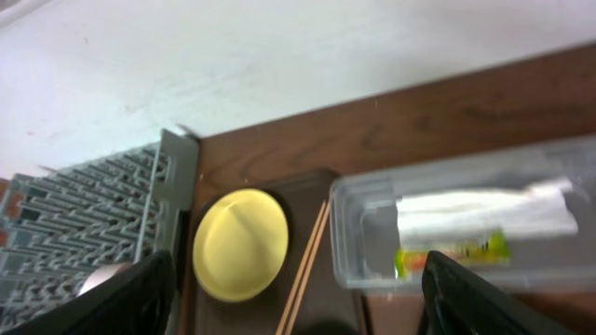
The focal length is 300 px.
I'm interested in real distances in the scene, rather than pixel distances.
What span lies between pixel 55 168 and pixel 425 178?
91.0 centimetres

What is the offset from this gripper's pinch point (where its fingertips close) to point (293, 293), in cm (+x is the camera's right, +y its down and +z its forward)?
(-0.2, 15.9, 36.3)

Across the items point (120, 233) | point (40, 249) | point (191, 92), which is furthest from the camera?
point (40, 249)

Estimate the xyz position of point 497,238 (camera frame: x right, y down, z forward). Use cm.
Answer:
(24.8, 8.9, 36.7)

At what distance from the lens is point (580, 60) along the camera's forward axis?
0.437 meters

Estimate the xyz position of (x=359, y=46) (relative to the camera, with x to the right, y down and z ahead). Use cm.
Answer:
(9.6, -17.7, 44.9)

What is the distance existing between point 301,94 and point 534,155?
13.95 inches

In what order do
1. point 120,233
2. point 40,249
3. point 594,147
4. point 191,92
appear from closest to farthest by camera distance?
point 594,147
point 191,92
point 120,233
point 40,249

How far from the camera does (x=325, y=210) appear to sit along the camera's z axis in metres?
0.493

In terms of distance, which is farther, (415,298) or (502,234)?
(415,298)

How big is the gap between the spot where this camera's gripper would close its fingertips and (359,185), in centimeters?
34.1

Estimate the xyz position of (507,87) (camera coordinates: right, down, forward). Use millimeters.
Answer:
(328, -121, 462)

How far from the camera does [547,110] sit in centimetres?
42.7

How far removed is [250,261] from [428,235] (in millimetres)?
284

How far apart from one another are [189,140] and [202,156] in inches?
1.70

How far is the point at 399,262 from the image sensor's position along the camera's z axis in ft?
1.305

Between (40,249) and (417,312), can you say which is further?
(40,249)

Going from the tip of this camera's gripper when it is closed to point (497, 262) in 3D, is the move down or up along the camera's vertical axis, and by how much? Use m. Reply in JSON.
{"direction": "down", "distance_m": 0.083}

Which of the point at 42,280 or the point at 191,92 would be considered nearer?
the point at 191,92

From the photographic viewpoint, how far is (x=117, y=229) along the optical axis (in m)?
0.639

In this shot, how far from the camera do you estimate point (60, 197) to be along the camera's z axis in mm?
703

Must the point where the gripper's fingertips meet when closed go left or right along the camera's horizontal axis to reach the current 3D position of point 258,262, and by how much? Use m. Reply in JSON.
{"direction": "left", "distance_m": 0.061}

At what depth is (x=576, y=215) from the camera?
1.171ft

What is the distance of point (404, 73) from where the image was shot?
1.636 ft

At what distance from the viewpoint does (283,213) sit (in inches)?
20.47

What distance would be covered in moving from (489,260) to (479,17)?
1.036ft

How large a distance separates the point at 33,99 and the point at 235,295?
0.515 metres
